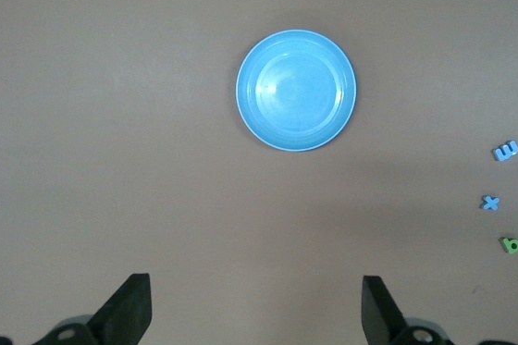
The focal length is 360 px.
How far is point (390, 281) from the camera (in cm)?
66.0
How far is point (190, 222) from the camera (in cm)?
65.4
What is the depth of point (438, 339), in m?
0.103
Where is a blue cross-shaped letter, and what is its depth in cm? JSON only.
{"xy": [490, 203], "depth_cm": 63.3}
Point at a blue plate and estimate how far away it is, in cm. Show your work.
Pixel: (297, 80)
Opposite edges: (296, 30), (296, 151)
Apparent size = 151 - 30 = 121 px
Real size ≈ 20.0 cm
Distance from the camera = focal length × real size / apparent size = 360 × 20.0 / 121 = 59.5 cm
